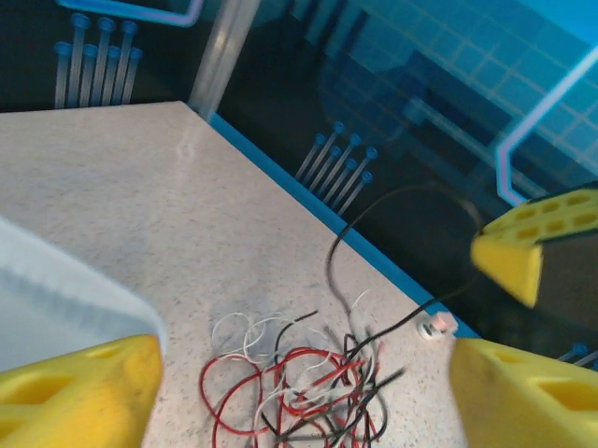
Question: The surface at (341, 259): how much farther than the surface at (399, 371)?
Answer: 11.7 cm

Question: camera to the surface at (562, 51) distance pls
Answer: 45.6 cm

Question: how far away is the surface at (372, 301) from the camera in this shot
Answer: 54.3 cm

Question: Give me the depth of the surface at (261, 357).
Answer: 38.5 cm

Question: The surface at (158, 190) or the surface at (363, 231): which one is farther away from the camera?
Answer: the surface at (363, 231)

Question: I want to know how far the surface at (399, 371) is from the surface at (261, 357).
Answer: 19.4 cm

